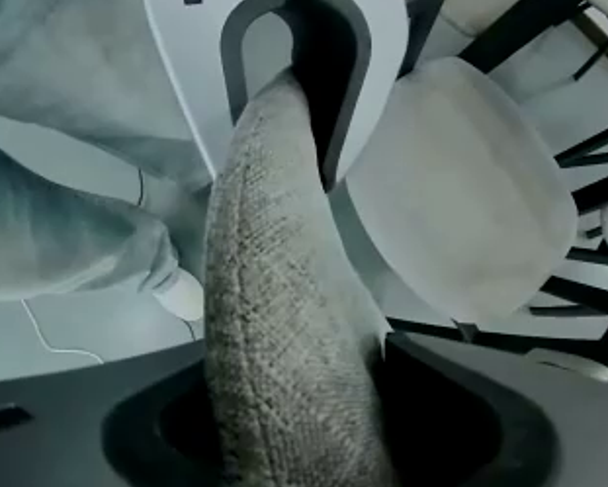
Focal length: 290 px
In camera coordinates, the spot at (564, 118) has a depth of 97.1 cm.
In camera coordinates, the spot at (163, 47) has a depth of 8.3 cm.
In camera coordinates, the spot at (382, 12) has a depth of 9.2 cm.
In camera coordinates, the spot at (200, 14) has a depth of 8.1 cm.
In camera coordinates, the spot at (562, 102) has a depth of 97.4 cm.
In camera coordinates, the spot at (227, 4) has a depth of 8.0 cm.
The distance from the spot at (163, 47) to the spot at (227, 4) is 2.7 cm.
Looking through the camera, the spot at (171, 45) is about 8.4 cm away.
